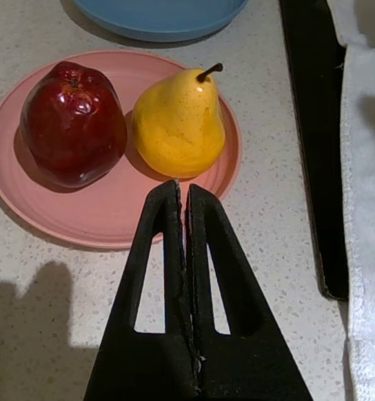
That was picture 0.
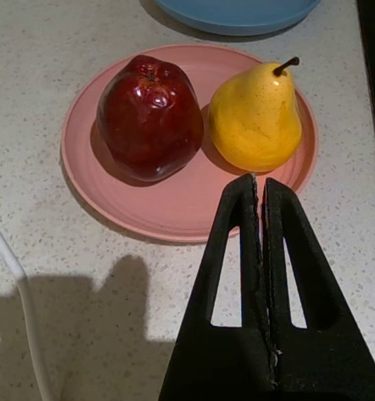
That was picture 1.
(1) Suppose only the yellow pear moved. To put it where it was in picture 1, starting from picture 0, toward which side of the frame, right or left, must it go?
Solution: right
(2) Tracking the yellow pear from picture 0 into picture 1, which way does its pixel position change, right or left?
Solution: right
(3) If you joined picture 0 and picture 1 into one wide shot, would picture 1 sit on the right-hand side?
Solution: no
